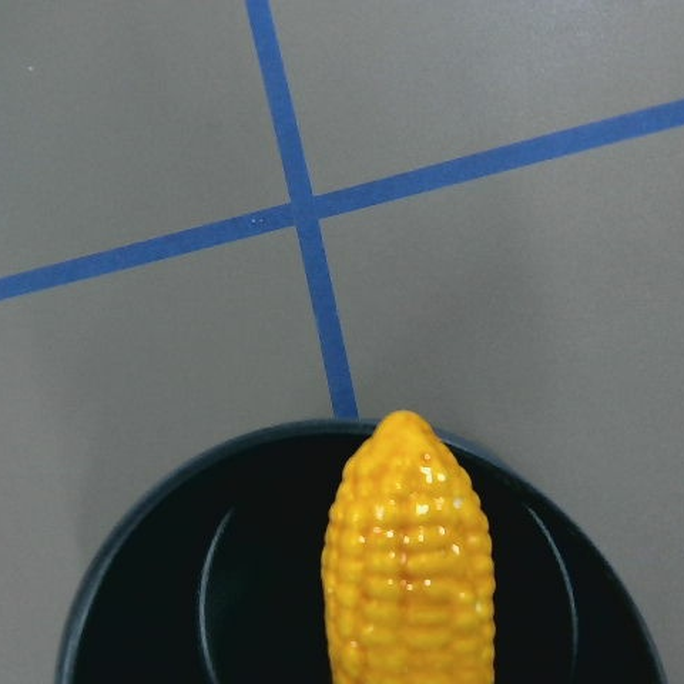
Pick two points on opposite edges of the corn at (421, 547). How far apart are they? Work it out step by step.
Actual size ≈ 3.8 cm
Edge pixels: (324, 547), (492, 547)
Size in the image = 492 - 324 = 168 px
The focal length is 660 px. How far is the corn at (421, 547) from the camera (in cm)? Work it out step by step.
Depth = focal length · actual size / size in the image = 660 · 3.8 / 168 = 14.9 cm
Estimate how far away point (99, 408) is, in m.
0.290
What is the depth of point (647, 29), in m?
0.258
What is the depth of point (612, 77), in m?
0.259
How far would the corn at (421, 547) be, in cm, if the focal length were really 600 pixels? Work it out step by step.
Depth = focal length · actual size / size in the image = 600 · 3.8 / 168 = 13.6 cm
